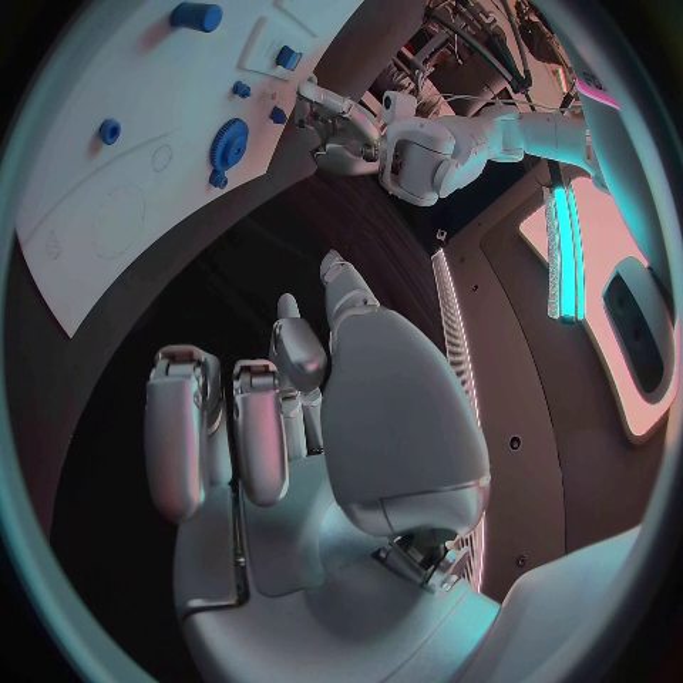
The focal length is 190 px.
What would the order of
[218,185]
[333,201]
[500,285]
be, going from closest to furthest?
[218,185]
[333,201]
[500,285]

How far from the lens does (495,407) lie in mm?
1105

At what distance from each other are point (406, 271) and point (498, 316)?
0.937m

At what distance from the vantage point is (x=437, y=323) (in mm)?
1750

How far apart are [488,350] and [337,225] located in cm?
146.5

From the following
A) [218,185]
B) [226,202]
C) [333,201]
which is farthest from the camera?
[333,201]

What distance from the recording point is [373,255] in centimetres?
127.7

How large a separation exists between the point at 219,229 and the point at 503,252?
2.440 m

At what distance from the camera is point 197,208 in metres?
0.205

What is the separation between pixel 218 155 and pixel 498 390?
1.759 metres

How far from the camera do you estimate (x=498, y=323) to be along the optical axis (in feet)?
4.404

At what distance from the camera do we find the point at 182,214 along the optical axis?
7.26 inches

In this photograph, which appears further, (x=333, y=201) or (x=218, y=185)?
(x=333, y=201)

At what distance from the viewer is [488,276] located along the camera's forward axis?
1.607 metres

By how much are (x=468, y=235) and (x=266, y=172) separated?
2767 millimetres

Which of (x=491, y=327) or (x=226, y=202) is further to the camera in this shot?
(x=491, y=327)

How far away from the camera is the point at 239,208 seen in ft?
1.130

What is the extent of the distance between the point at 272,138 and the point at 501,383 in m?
1.735

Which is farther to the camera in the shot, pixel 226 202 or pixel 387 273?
pixel 387 273

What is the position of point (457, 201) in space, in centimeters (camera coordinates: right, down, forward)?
(170.8, -157.6, 210.6)

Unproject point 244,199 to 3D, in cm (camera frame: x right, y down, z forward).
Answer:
(-19.4, -24.1, 33.9)

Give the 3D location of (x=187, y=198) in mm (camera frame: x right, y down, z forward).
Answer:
(-189, -145, 174)

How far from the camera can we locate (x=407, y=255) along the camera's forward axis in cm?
183.9
